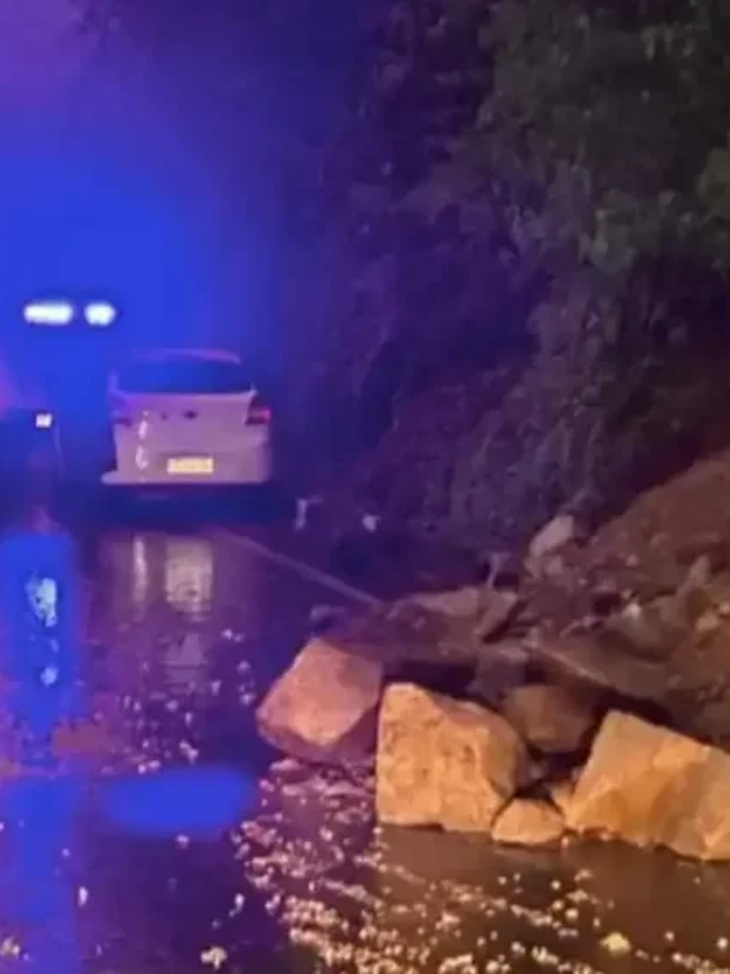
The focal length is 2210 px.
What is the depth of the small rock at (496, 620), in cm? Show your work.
Opposite edges: (516, 592), (477, 639)
Real size ≈ 34.0 cm
Apparent size = √((516 - 477)² + (639 - 592)²) = 61 px
Distance = focal length · real size / apparent size = 2210 · 34.0 / 61 = 1231.8 cm
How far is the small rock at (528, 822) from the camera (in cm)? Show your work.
Opposite edges: (493, 822), (566, 832)
Real size ≈ 30.9 cm
Apparent size = √((566 - 493)² + (832 - 822)²) = 74 px
Distance = focal length · real size / apparent size = 2210 · 30.9 / 74 = 922.8 cm
